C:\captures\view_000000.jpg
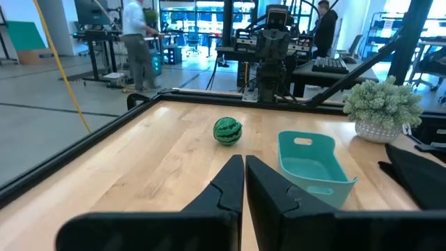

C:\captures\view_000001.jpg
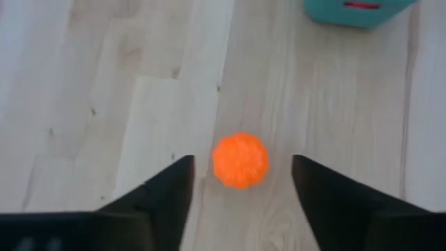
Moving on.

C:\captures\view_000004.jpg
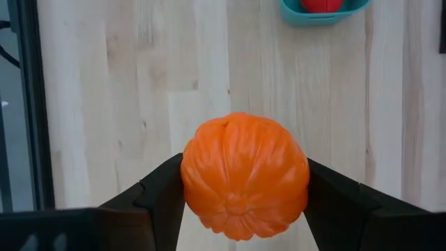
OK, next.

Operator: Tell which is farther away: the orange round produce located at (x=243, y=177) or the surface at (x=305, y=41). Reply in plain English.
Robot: I'd go with the surface at (x=305, y=41).
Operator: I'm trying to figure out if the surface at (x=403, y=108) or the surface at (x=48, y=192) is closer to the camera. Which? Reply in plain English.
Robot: The surface at (x=403, y=108) sits closer.
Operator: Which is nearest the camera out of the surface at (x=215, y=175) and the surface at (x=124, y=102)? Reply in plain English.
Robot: Pretty sure it's the surface at (x=215, y=175).
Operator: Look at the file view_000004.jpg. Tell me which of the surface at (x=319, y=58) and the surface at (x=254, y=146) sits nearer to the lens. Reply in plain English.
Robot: The surface at (x=254, y=146) is closer.
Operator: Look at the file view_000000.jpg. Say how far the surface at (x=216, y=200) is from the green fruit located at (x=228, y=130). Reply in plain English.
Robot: The distance is about 1.3 feet.
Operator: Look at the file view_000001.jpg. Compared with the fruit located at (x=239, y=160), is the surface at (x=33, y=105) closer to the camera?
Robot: no
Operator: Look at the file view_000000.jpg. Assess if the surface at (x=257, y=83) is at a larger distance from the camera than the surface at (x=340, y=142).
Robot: yes
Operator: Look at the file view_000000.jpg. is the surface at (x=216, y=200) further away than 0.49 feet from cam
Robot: no
